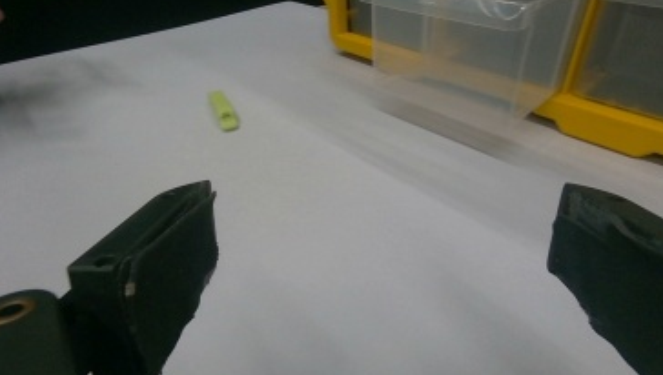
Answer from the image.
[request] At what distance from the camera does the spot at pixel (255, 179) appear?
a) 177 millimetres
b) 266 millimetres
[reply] b)
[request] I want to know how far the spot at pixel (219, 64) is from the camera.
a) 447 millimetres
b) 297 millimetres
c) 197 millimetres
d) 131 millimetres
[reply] a)
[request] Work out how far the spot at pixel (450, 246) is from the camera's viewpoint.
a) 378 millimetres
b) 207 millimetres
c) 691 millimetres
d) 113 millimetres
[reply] b)
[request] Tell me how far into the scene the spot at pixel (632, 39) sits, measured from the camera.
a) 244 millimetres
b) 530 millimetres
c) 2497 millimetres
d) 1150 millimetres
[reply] a)
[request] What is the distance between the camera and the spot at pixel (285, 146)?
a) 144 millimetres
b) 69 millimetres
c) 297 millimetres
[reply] c)
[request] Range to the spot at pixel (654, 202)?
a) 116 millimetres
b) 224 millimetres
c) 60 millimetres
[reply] b)
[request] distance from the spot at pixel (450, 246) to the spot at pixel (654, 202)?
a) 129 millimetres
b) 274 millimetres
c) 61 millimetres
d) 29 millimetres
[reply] a)
